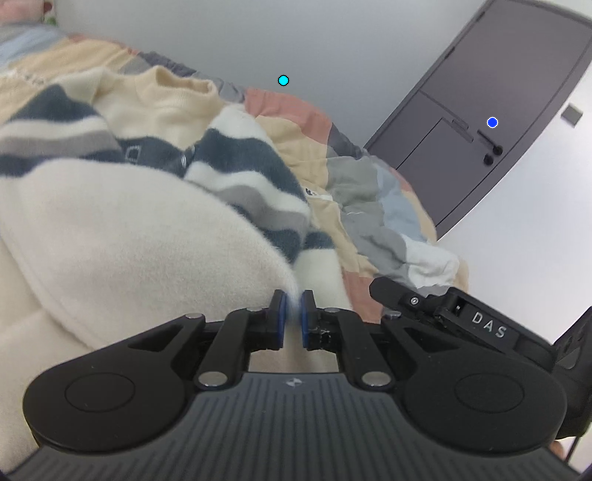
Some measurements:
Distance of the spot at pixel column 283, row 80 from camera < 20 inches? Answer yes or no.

no

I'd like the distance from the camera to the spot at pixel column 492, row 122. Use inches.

Around 39.6 inches.

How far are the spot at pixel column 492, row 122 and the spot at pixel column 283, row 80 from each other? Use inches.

About 45.8 inches.

